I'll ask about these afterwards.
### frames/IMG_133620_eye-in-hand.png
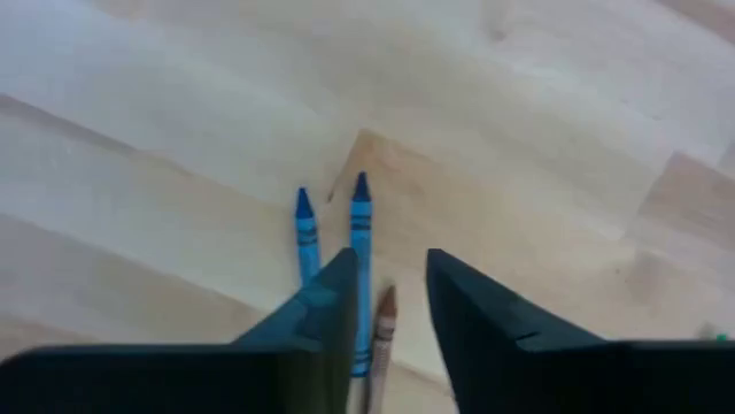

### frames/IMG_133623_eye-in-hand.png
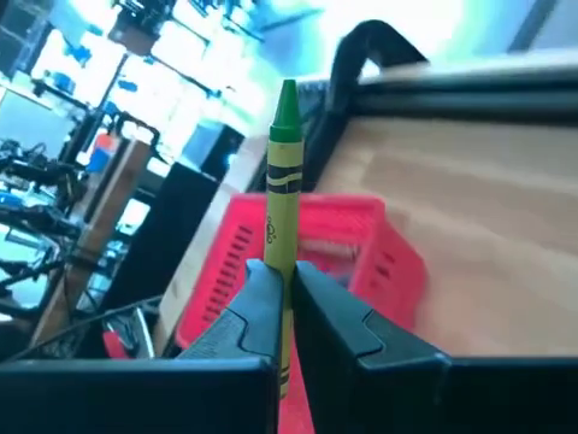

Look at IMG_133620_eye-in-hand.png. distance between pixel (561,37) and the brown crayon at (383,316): 13.4 cm
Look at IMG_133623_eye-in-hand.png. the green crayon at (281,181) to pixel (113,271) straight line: 132.3 cm
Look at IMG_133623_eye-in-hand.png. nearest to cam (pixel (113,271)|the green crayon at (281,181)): The green crayon at (281,181)
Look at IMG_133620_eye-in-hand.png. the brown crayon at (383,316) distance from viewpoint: 16.6 cm
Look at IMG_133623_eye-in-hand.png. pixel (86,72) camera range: 333.1 cm
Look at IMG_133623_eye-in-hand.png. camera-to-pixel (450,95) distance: 22.8 cm
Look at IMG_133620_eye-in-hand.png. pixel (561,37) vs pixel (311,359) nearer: Pixel (311,359)
